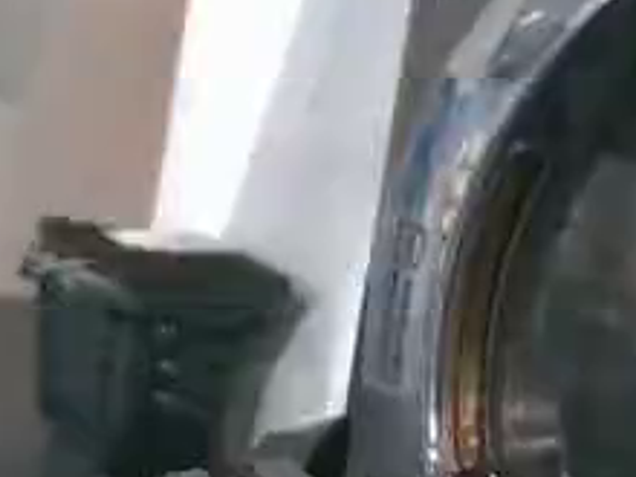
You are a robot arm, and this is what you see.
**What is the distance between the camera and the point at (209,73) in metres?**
2.24

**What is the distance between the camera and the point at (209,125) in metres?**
2.22

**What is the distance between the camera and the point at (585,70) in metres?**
0.46

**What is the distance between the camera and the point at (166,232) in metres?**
2.30

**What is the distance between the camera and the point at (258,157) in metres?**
2.07

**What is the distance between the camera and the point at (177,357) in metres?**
1.78

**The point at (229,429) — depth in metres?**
1.90

